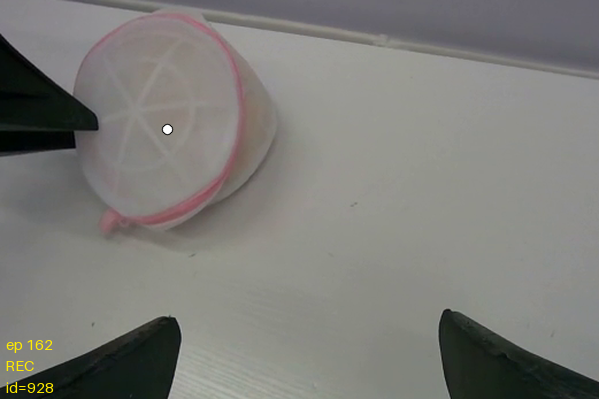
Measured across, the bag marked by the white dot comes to 16.1 cm.
